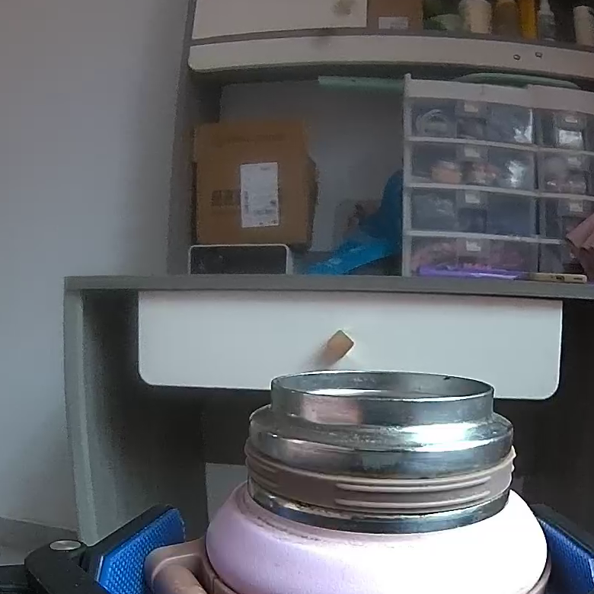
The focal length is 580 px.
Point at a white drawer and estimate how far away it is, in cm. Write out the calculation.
Position in the image: (195, 339)
Edge pixels: (139, 335), (560, 349)
Size in pixels = √((560 - 139)² + (349 - 335)²) = 421 px
Physical size ≈ 58.9 cm
Distance from the camera = focal length × physical size / size in pixels = 580 × 58.9 / 421 = 81.1 cm
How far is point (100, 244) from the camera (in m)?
1.415
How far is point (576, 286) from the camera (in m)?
0.735
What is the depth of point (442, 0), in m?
1.143
